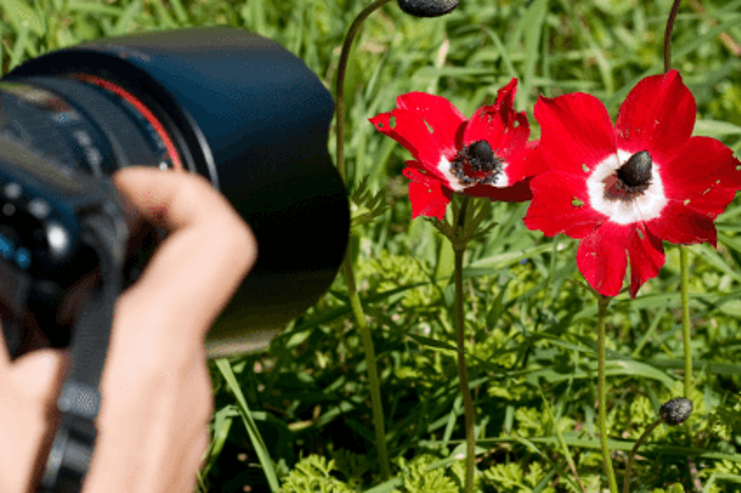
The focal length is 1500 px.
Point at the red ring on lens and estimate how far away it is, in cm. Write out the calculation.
Pixel: (142, 112)
Opposite edges: (77, 74), (183, 164)
Apparent size = √((183 - 77)² + (164 - 74)²) = 139 px
True size ≈ 3.8 cm
Distance = focal length × true size / apparent size = 1500 × 3.8 / 139 = 41.0 cm
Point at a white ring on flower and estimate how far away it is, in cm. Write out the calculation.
Pixel: (630, 206)
Opposite edges: (588, 176), (663, 209)
Apparent size = √((663 - 588)² + (209 - 176)²) = 82 px
True size ≈ 2.5 cm
Distance = focal length × true size / apparent size = 1500 × 2.5 / 82 = 45.7 cm
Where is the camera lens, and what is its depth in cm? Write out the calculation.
Pixel: (213, 140)
Opposite edges: (67, 49), (342, 251)
Apparent size = √((342 - 67)² + (251 - 49)²) = 341 px
True size ≈ 9.6 cm
Distance = focal length × true size / apparent size = 1500 × 9.6 / 341 = 42.2 cm
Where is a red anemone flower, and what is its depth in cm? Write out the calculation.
Pixel: (630, 180)
Opposite edges: (530, 229), (712, 138)
Apparent size = √((712 - 530)² + (229 - 138)²) = 203 px
True size ≈ 6.1 cm
Distance = focal length × true size / apparent size = 1500 × 6.1 / 203 = 45.1 cm
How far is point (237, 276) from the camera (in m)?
0.407
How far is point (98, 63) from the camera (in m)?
0.427
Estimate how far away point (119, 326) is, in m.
0.371
